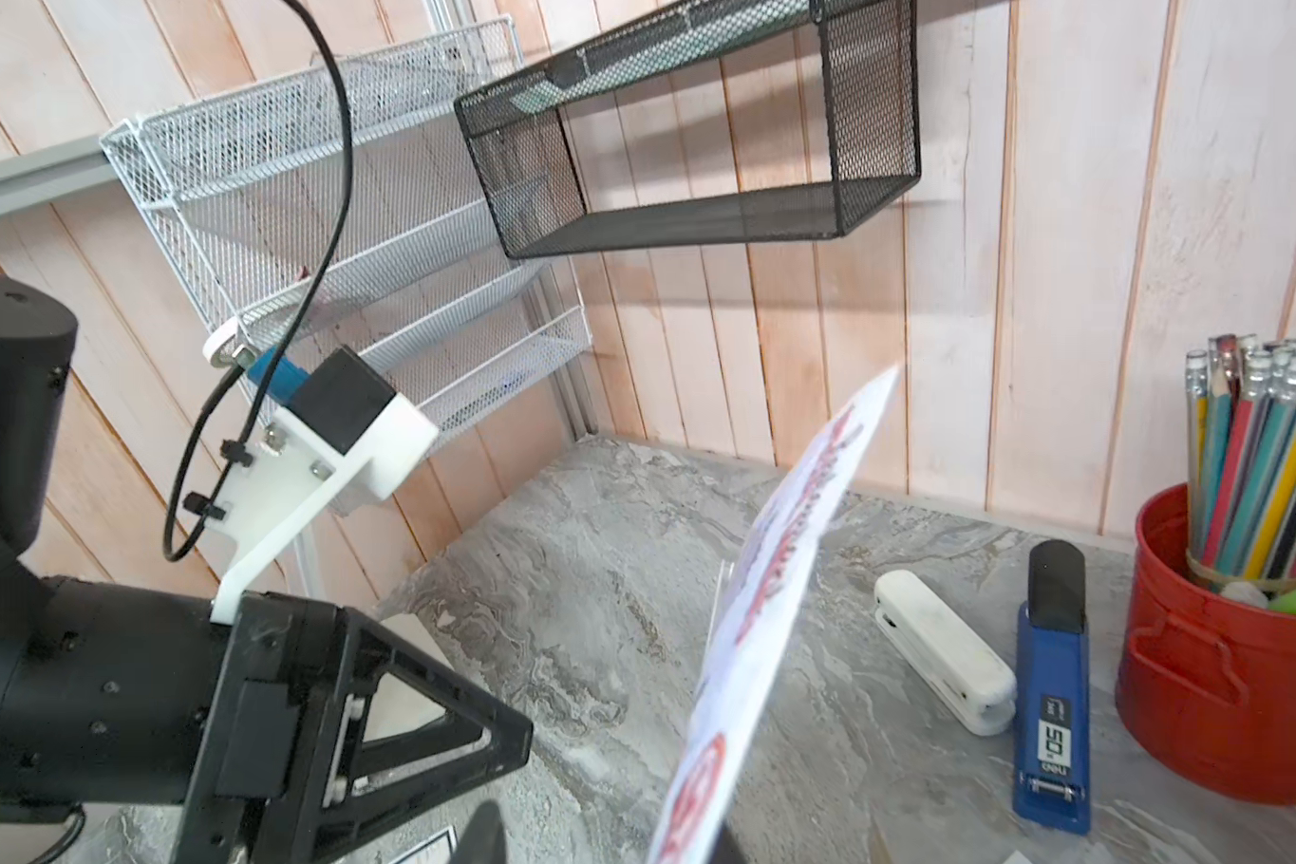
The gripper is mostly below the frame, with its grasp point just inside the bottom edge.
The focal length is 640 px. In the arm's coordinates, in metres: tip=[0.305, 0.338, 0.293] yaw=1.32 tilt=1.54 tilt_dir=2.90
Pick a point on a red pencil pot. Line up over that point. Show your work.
Red pencil pot: pixel (1246, 689)
Going straight down, the gripper lands: below the image
Gap right in the image ≈ 0.233 m
Gap up in the image ≈ 0.146 m
Image right, in the arm's axes = (cos(yaw), sin(yaw)) = (cos(1.32), sin(1.32)) = (0.248, 0.969)
Image up, in the arm's axes = (-sin(yaw), cos(yaw)) = (-0.969, 0.248)
Move = gap right × image right + gap up × image up = 0.233 × (0.248, 0.969) + 0.146 × (-0.969, 0.248) = (-0.084, 0.262) m
New position = tip + move = (0.305, 0.338) + (-0.084, 0.262) = (0.221, 0.600) m
Length of the move = √((-0.084)² + 0.262²) = 0.275 m
Lined up already (within 0.02 m)? 0.275 ≥ 0.02, so no
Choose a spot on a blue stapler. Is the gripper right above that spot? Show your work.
Blue stapler: pixel (1049, 630)
Going straight down, the gripper lands: below the image
Gap right in the image ≈ 0.195 m
Gap up in the image ≈ 0.220 m
Image right, in the arm's axes = (cos(yaw), sin(yaw)) = (cos(1.32), sin(1.32)) = (0.248, 0.969)
Image up, in the arm's axes = (-sin(yaw), cos(yaw)) = (-0.969, 0.248)
Move = gap right × image right + gap up × image up = 0.195 × (0.248, 0.969) + 0.220 × (-0.969, 0.248) = (-0.165, 0.244) m
New position = tip + move = (0.305, 0.338) + (-0.165, 0.244) = (0.140, 0.582) m
Length of the move = √((-0.165)² + 0.244²) = 0.295 m
Lined up (within 0.02 m)? 0.295 ≥ 0.02, so no
